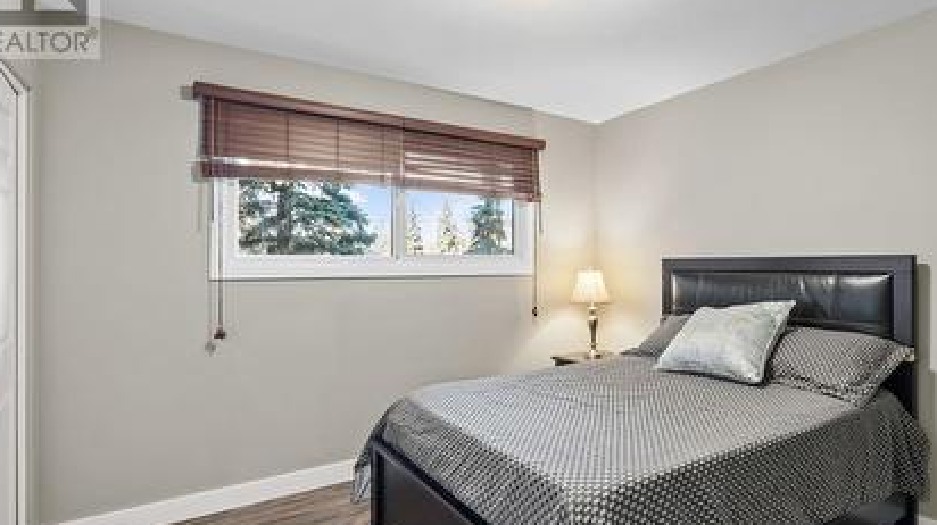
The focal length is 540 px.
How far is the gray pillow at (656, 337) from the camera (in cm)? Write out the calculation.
Endpoints: (638, 356), (688, 314)
Actual size ≈ 38.0 cm
Size in pixels = √((688 − 638)² + (356 − 314)²) = 65 px
Distance = focal length × actual size ÷ size in pixels = 540 × 38.0 ÷ 65 = 315.7 cm
